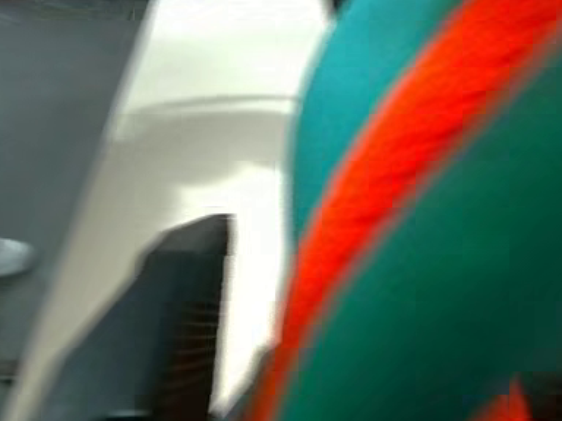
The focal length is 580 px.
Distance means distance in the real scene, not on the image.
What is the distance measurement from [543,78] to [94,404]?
58 millimetres

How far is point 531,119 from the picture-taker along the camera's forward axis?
0.059 meters

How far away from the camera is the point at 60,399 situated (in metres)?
0.064

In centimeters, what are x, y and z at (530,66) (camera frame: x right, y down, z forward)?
(2.7, -1.5, 5.9)

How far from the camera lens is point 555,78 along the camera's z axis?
0.058m

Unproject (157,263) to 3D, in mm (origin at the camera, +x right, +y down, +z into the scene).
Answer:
(-16, 7, 79)

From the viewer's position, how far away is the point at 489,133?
0.201 feet

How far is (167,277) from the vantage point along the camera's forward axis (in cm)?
7.5

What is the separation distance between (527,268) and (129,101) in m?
0.390

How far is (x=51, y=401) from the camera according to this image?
2.52 inches

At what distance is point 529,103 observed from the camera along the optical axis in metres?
0.059

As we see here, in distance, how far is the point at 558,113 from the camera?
58 millimetres

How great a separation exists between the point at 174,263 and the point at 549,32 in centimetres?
5.3

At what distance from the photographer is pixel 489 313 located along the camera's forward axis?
0.210 feet

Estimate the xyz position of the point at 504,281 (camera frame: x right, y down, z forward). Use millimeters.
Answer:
(25, 8, 63)
